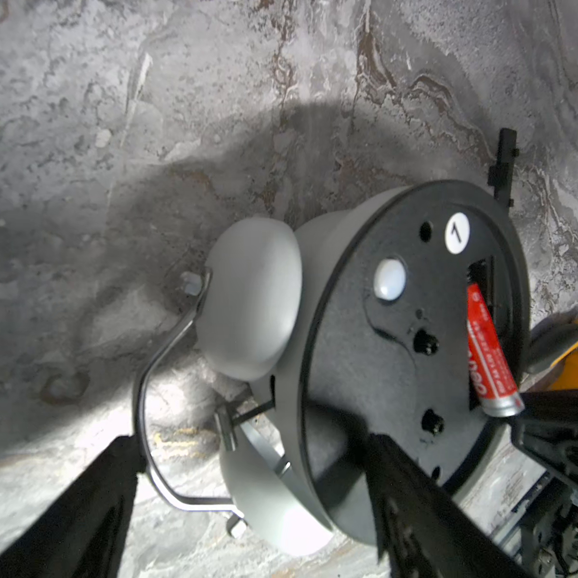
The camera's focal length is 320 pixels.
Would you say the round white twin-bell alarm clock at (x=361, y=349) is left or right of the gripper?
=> Right
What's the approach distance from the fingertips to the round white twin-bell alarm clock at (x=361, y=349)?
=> 0.5 inches
